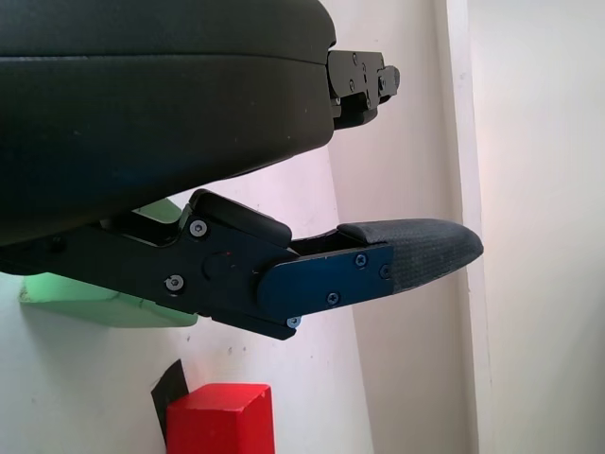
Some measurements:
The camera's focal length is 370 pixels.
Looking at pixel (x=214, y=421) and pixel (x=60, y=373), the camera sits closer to pixel (x=60, y=373).
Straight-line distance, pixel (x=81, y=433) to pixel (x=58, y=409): 0.017 m.
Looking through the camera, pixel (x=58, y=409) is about 0.140 m away.
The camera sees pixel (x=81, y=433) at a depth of 0.148 m.
